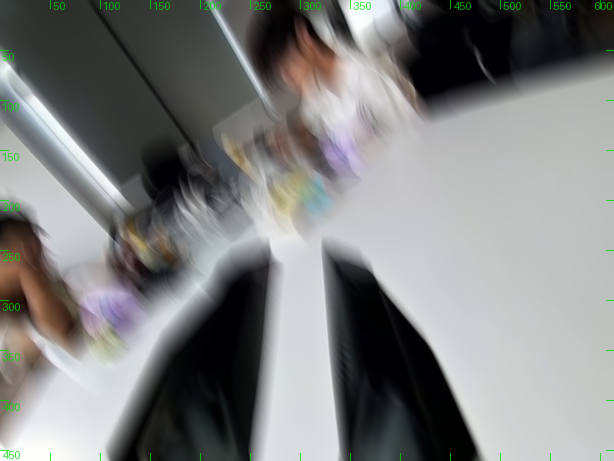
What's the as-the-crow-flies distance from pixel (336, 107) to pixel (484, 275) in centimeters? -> 93.2
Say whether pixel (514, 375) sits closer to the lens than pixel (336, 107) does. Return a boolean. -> true
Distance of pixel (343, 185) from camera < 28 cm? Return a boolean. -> false
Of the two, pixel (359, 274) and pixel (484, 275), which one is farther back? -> pixel (484, 275)
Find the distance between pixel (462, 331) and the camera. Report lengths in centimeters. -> 23.4
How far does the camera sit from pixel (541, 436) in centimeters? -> 15.9
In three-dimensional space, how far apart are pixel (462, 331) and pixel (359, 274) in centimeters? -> 20.3
